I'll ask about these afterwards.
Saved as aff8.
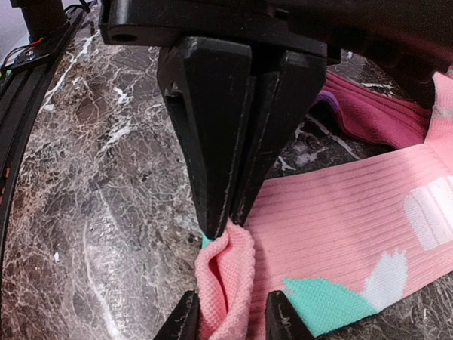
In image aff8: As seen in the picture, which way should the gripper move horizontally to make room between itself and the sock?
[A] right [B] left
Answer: B
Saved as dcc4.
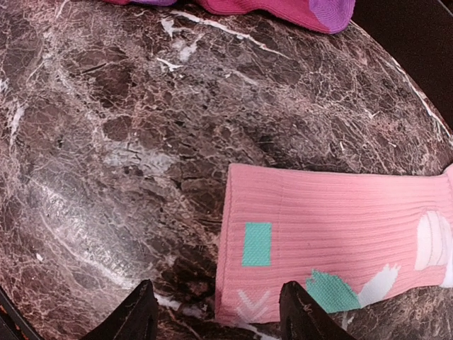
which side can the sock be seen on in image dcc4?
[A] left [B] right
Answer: B
